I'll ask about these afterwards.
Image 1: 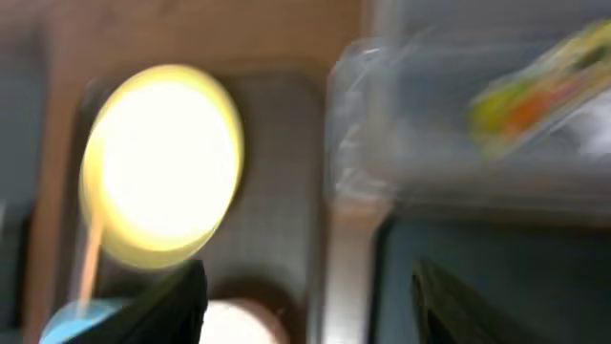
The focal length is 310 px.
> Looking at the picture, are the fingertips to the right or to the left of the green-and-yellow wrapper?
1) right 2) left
2) left
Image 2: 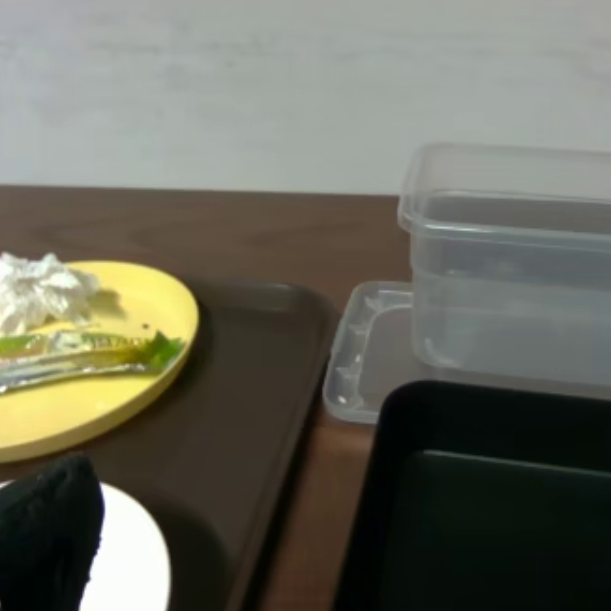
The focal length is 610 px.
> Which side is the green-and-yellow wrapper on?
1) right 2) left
2) left
